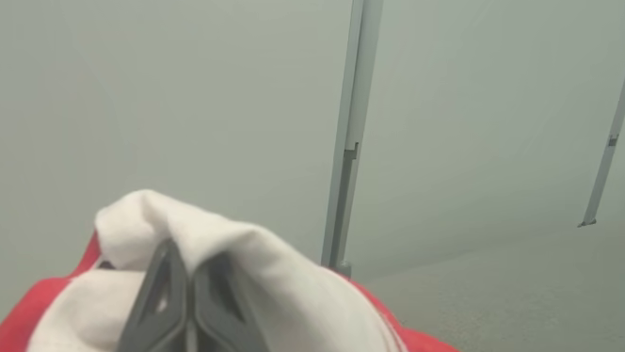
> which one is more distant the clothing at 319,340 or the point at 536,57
The point at 536,57
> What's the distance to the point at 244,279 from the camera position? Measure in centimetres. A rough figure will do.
About 9 centimeters
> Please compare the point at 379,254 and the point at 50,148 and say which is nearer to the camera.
The point at 50,148
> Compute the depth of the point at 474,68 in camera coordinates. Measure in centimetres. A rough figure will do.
About 114 centimeters
